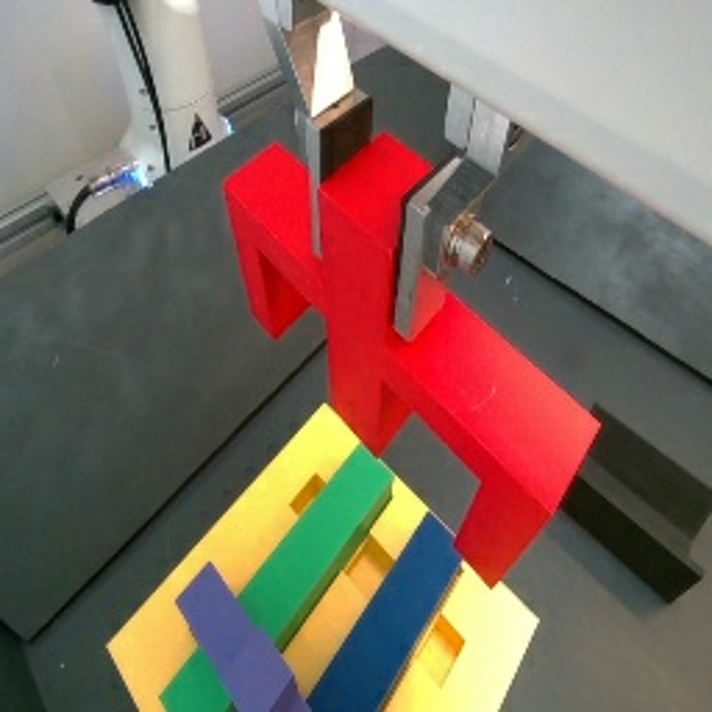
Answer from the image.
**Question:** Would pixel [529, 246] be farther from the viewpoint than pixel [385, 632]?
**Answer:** yes

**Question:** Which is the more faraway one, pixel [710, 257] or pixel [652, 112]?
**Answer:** pixel [710, 257]

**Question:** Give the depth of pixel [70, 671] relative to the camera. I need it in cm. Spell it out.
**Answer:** thirty-six centimetres

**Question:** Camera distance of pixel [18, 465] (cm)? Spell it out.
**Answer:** thirty-six centimetres

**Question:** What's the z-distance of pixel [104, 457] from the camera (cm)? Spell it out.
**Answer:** forty centimetres

